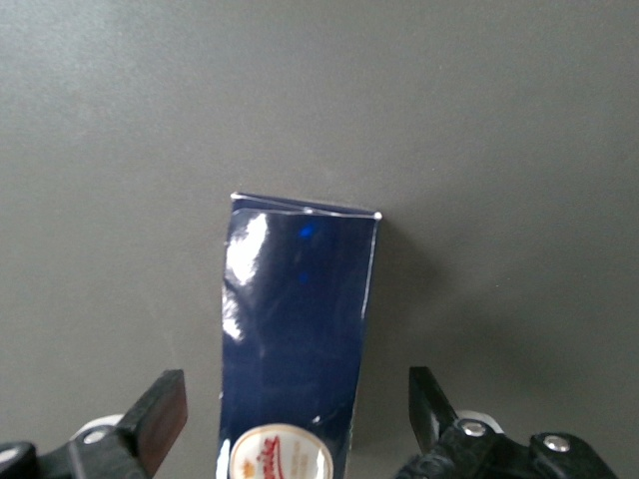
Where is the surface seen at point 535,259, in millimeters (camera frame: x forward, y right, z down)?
(218, 121, 9)

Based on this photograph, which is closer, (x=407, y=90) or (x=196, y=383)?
(x=407, y=90)

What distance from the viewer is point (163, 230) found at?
238 millimetres

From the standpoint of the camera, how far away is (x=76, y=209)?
9.52 inches

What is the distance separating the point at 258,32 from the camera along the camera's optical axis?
22.0 centimetres

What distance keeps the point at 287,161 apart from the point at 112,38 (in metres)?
0.128

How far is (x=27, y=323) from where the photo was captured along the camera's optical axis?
25.3 centimetres

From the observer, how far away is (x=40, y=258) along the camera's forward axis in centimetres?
24.8

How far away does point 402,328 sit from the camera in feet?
0.753

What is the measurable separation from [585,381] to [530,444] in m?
0.164

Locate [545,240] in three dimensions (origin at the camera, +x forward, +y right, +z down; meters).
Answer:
(0.216, 0.125, -0.002)

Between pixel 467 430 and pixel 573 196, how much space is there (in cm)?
16.8

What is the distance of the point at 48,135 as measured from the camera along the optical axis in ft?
0.783

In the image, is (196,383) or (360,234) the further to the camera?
(196,383)

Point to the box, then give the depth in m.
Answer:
(294, 339), 0.131 m

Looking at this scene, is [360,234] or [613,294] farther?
[613,294]

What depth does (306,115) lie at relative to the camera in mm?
222

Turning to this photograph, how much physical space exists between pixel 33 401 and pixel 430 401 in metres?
0.274
